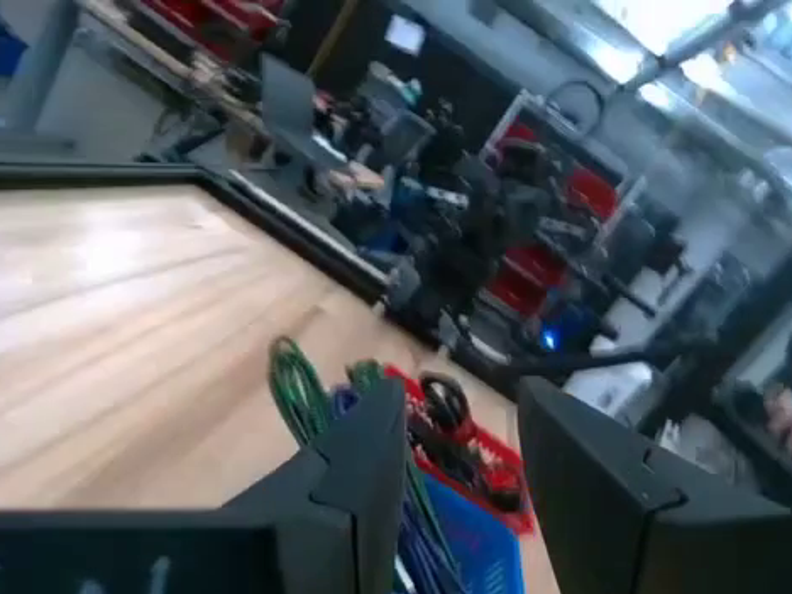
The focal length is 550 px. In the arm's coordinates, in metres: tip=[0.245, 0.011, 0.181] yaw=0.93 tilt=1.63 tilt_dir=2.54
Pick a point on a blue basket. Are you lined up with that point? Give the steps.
Blue basket: pixel (484, 547)
Where the gripper would land if it went straight down: below the picture
Offset right in the picture ≈ 0.143 m
Offset up in the picture ≈ 0.205 m
Picture right, in the arm's axes = (cos(yaw), sin(yaw)) = (cos(0.93), sin(0.93)) = (0.598, 0.802)
Picture up, in the arm's axes = (-sin(yaw), cos(yaw)) = (-0.802, 0.598)
Move = offset right * picture right + offset up * picture up = 0.143 * (0.598, 0.802) + 0.205 * (-0.802, 0.598) = (-0.079, 0.237) m
New position = tip + move = (0.245, 0.011) + (-0.079, 0.237) = (0.166, 0.248) m
Length of the move = sqrt((-0.079)^2 + 0.237^2) = 0.250 m
Lined up (within 0.02 m)? 0.250 >= 0.02, so no
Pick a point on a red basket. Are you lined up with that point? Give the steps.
Red basket: pixel (510, 518)
Where the gripper would land if it went straight down: below the picture
Offset right in the picture ≈ 0.151 m
Offset up in the picture ≈ 0.219 m
Picture right, in the arm's axes = (cos(yaw), sin(yaw)) = (cos(0.93), sin(0.93)) = (0.598, 0.802)
Picture up, in the arm's axes = (-sin(yaw), cos(yaw)) = (-0.802, 0.598)
Move = offset right * picture right + offset up * picture up = 0.151 * (0.598, 0.802) + 0.219 * (-0.802, 0.598) = (-0.085, 0.252) m
New position = tip + move = (0.245, 0.011) + (-0.085, 0.252) = (0.160, 0.263) m
Length of the move = sqrt((-0.085)^2 + 0.252^2) = 0.266 m
Lined up (within 0.02 m)? 0.266 >= 0.02, so no
